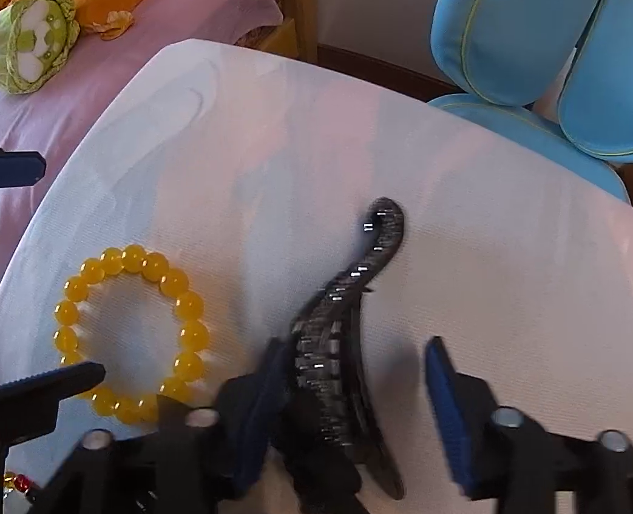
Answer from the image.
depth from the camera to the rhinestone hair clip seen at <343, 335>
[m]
0.110 m.
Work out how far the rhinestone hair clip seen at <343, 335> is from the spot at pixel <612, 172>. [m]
0.646 m.
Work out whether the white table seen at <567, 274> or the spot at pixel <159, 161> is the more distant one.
The spot at pixel <159, 161>.
